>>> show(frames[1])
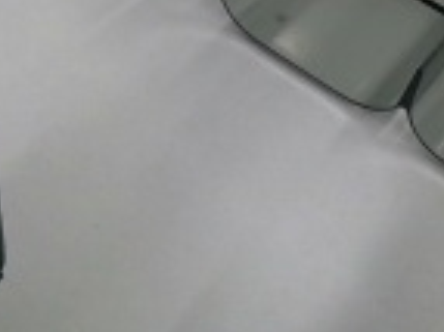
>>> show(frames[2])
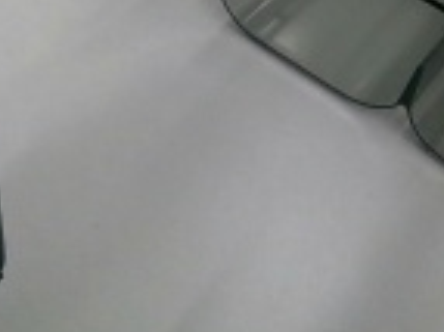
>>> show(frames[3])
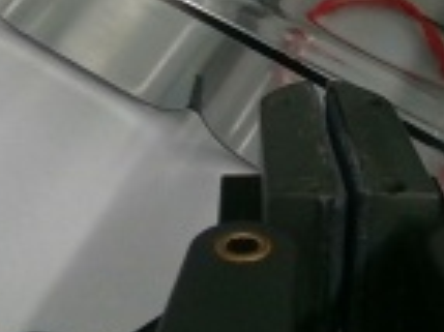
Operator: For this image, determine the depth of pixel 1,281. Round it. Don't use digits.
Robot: Fourteen centimetres.
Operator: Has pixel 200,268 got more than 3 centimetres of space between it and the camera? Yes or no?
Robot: Yes.
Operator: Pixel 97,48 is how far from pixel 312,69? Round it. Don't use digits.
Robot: Six centimetres.
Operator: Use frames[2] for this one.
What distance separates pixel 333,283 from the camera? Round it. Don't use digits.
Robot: Fifteen centimetres.
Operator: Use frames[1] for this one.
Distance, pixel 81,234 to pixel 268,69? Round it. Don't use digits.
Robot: Seven centimetres.
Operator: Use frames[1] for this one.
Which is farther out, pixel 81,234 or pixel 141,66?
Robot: Pixel 141,66.
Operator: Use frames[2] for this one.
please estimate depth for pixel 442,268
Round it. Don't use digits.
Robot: Sixteen centimetres.
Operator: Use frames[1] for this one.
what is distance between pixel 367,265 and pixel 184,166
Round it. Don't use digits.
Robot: Five centimetres.
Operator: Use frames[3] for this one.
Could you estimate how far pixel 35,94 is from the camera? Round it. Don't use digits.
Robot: Sixteen centimetres.
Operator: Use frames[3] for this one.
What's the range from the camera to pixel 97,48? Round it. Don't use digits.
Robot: Fourteen centimetres.
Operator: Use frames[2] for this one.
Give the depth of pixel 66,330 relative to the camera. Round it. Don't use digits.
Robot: Fourteen centimetres.
